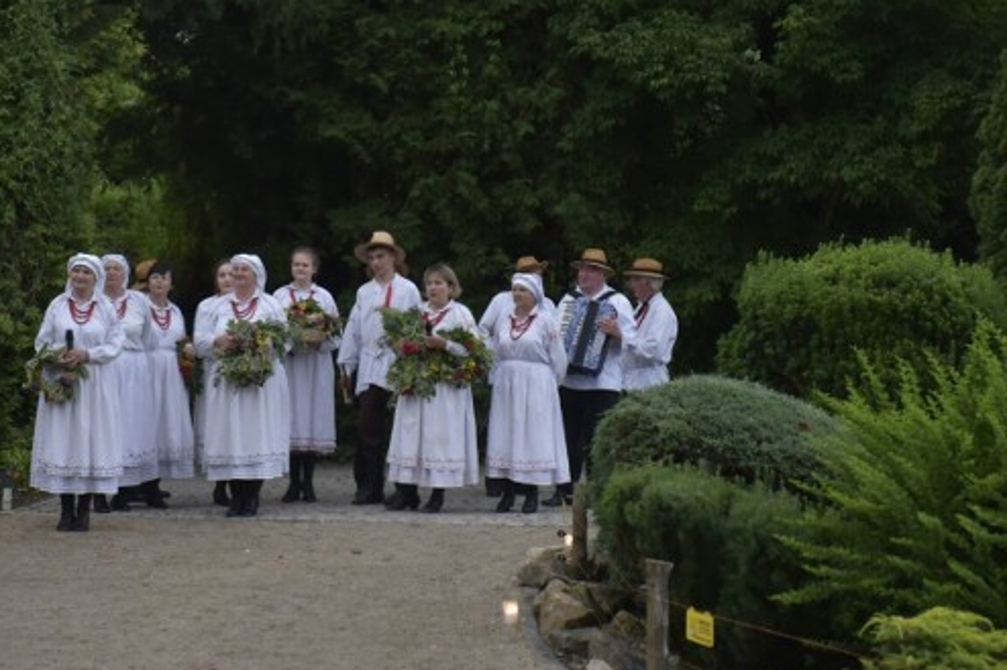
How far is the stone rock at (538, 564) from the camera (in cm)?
1142.2
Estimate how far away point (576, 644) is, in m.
9.602
